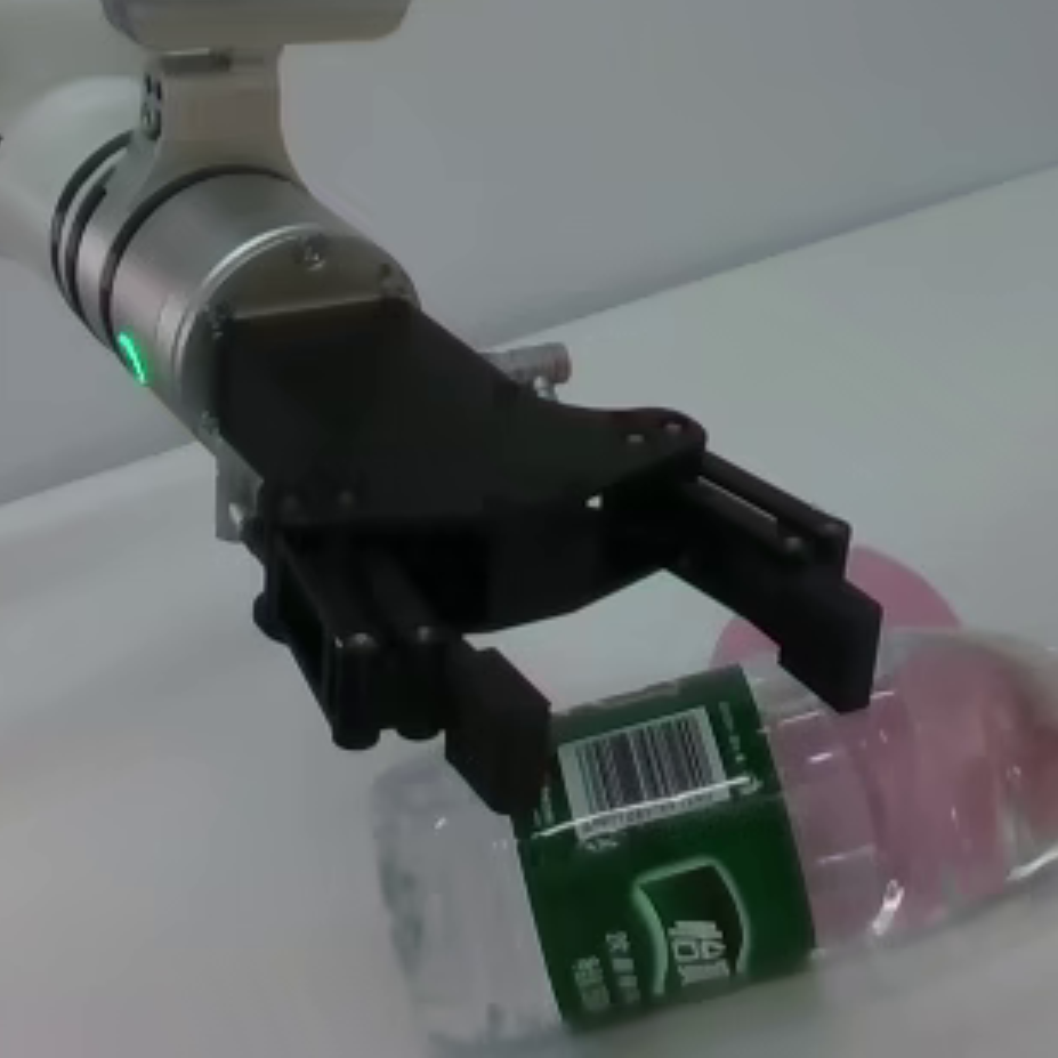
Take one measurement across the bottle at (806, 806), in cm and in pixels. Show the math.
Real size ≈ 5.6 cm
Endpoints: (767, 662), (845, 946)
Size in the image = √((845 - 767)² + (946 - 662)²) = 295 px
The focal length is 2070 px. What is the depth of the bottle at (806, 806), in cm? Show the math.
Depth = focal length · real size / size in the image = 2070 · 5.6 / 295 = 39.3 cm
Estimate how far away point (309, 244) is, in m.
0.43
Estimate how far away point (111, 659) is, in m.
0.68
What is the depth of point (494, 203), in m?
0.95
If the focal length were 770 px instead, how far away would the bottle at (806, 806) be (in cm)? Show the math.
Depth = focal length · real size / size in the image = 770 · 5.6 / 295 = 14.6 cm
